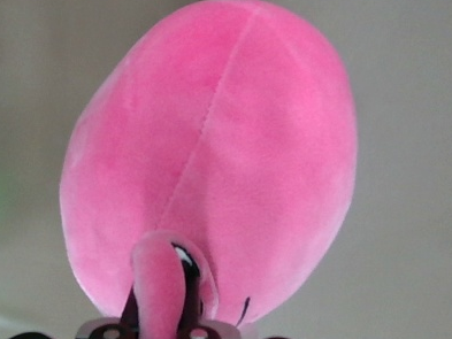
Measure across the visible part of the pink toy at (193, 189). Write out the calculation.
True size ≈ 15.1 cm
Edge pixels: (90, 297), (332, 47)
Apparent size = √((332 - 90)² + (297 - 47)²) = 348 px
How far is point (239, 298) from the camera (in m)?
0.173
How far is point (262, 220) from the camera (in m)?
0.177
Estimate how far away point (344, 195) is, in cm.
19.2
